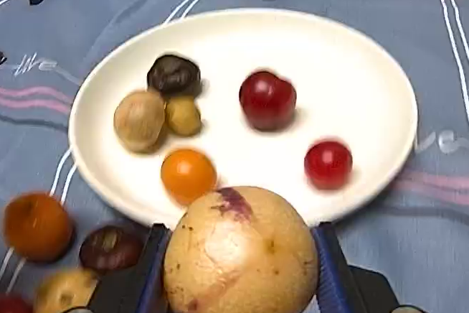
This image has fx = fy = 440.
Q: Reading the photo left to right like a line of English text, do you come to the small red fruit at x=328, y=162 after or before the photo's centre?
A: After.
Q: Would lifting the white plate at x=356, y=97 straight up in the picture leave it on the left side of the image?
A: No.
